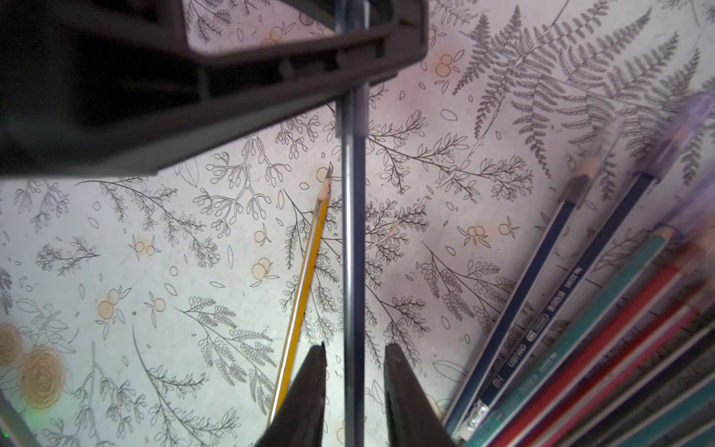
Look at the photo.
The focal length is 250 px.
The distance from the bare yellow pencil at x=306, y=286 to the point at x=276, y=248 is 31 millimetres.
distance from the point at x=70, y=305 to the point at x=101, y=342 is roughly 36 millimetres
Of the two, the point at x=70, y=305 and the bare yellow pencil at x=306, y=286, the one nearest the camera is the bare yellow pencil at x=306, y=286.
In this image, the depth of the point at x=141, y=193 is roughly 178 millimetres.
